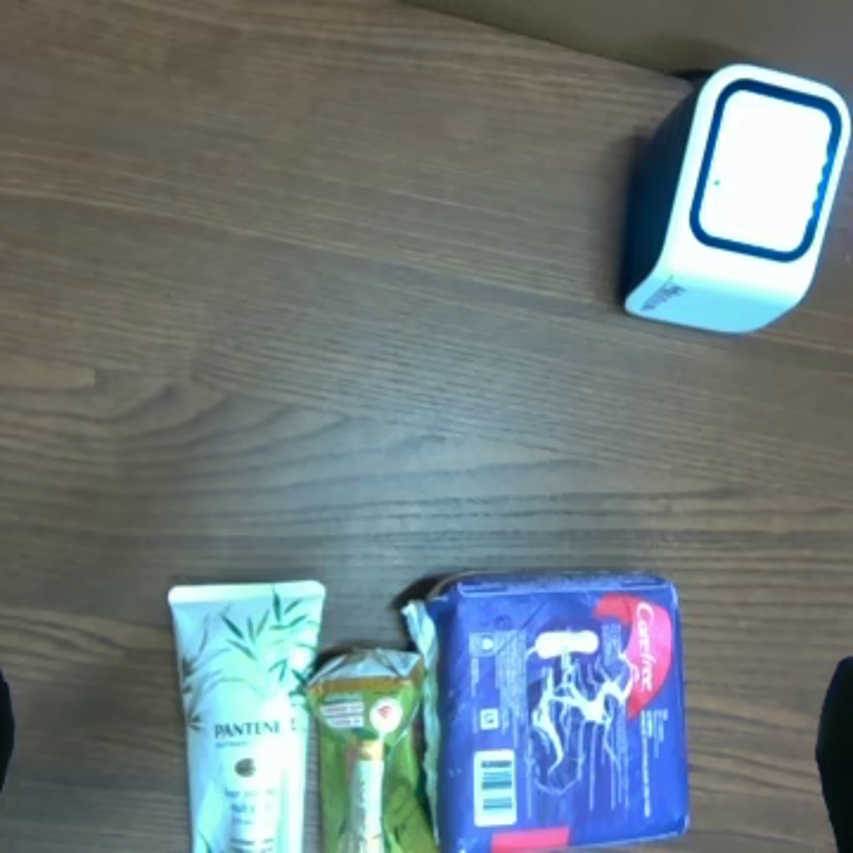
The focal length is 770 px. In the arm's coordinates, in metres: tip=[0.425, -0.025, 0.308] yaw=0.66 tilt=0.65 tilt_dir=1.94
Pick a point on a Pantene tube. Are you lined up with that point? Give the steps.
Pantene tube: at (247, 624)
Spot straight below the gripper: (273, 588)
Error right in the image ≈ -0.012 m
Error up in the image ≈ -0.017 m
Image right, in the arm's axes = (cos(yaw), sin(yaw)) = (cos(0.66), sin(0.66)) = (0.790, 0.613)
Image up, in the arm's axes = (-sin(yaw), cos(yaw)) = (-0.613, 0.790)
Move = error right · image right + error up · image up = -0.012 · (0.790, 0.613) + (-0.017) · (-0.613, 0.790) = (0.001, -0.021) m
Target = tip + move = (0.425, -0.025) + (0.001, -0.021) = (0.426, -0.046) m
Distance to move = √(0.001² + (-0.021)²) = 0.021 m
Lined up (within 0.02 m)? 0.021 ≥ 0.02, so no
